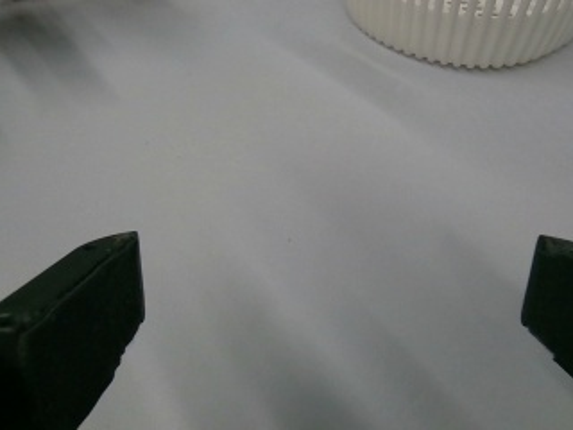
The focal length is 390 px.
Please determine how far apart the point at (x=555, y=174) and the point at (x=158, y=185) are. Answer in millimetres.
184 mm
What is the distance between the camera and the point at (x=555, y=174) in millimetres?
168 mm
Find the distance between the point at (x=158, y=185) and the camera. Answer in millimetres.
195 mm
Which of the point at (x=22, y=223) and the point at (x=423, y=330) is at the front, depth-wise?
the point at (x=423, y=330)
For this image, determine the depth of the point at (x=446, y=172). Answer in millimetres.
176 mm
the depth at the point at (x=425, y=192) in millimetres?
172 mm
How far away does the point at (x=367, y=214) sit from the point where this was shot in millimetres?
169 mm
